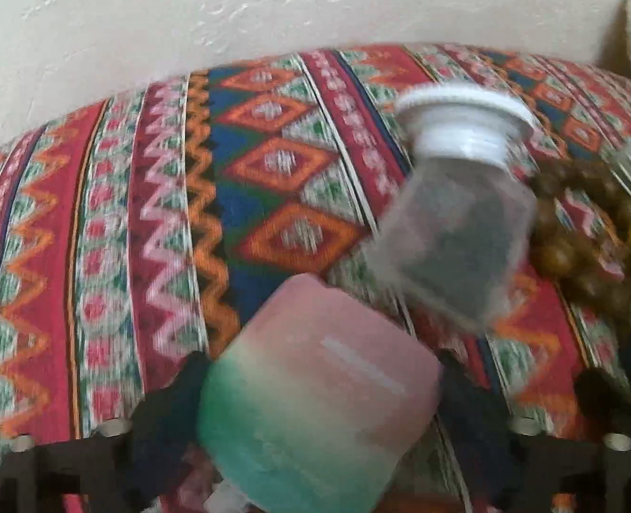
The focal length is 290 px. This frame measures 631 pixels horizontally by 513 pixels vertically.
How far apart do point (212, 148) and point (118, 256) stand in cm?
9.1

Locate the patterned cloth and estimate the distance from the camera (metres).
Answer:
[134, 223], 0.152 metres

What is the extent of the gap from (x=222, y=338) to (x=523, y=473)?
4.73 inches

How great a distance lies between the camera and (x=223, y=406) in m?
0.083

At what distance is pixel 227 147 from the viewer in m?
0.178

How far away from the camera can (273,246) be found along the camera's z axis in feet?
0.470

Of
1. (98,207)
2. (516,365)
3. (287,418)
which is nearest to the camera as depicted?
(287,418)

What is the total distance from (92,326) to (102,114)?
223mm

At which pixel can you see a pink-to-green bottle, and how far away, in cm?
(324, 427), 7.9 cm

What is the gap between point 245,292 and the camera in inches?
5.20

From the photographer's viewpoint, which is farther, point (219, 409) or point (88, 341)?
point (88, 341)

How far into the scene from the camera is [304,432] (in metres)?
0.079

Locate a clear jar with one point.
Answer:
(456, 213)

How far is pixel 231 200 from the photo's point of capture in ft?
0.515

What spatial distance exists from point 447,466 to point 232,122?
0.236 metres

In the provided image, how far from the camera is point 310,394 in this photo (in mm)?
83

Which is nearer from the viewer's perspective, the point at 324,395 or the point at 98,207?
the point at 324,395

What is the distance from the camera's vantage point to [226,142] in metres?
0.181

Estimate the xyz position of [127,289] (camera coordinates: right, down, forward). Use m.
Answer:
(-0.097, 0.017, 0.132)

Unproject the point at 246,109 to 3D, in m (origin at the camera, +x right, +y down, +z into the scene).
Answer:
(-0.052, -0.109, 0.199)
